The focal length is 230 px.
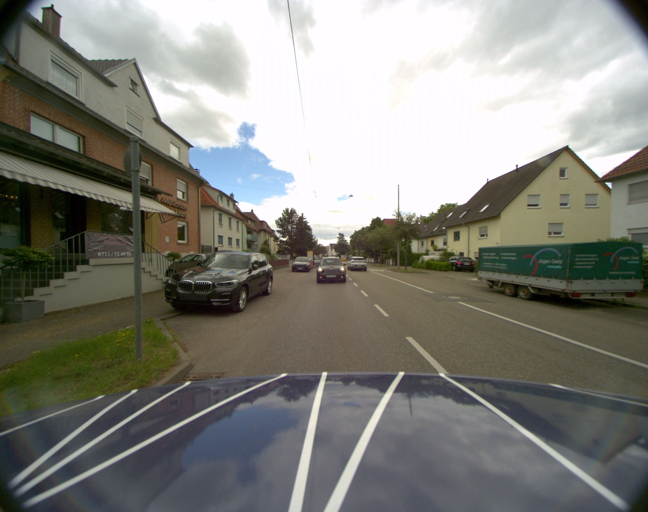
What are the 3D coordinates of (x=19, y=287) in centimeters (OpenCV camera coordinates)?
(-703, 66, 522)

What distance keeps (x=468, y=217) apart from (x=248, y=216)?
39.3 meters

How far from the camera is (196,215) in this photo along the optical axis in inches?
744

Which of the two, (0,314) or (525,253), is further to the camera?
(525,253)

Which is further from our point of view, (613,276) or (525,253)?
(525,253)

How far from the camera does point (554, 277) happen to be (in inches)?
284

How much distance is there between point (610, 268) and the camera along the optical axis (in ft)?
22.3

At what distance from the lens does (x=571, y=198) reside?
21.7 m

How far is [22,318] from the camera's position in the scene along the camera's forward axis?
481cm

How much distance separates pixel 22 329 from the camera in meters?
4.82

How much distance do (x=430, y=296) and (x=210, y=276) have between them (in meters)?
8.40

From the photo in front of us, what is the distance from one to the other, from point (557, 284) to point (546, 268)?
0.63 m

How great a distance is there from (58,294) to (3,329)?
1.28 meters

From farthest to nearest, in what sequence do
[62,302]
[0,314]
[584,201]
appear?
1. [584,201]
2. [62,302]
3. [0,314]

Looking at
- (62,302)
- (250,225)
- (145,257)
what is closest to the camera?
(62,302)

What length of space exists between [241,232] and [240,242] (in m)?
1.98

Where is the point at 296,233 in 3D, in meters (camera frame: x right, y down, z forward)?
(-6.09, -5.35, 48.60)

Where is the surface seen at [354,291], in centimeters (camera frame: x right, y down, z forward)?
(144, 162, 1121)

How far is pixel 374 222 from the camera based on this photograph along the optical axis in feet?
194

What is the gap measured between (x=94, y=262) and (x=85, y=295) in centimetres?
96

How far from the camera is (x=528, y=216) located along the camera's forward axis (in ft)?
71.3

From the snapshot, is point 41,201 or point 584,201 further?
point 584,201

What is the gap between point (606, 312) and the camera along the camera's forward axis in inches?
285
